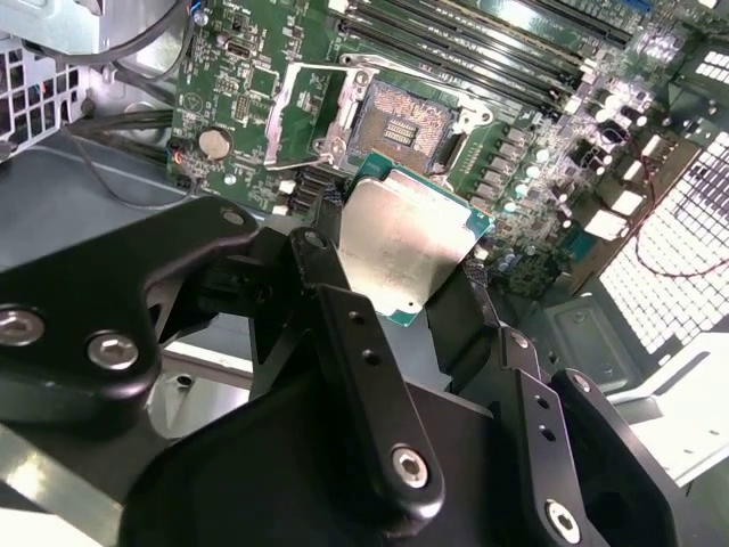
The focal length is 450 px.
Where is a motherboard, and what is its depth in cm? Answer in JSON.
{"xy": [522, 105], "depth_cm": 28.3}
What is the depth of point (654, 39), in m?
0.260
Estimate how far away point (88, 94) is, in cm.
30.3
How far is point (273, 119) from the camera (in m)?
0.233
